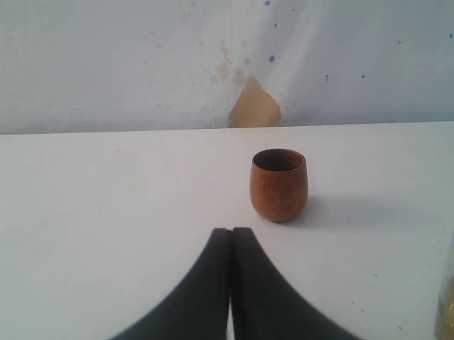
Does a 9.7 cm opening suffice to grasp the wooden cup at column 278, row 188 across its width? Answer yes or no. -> Yes
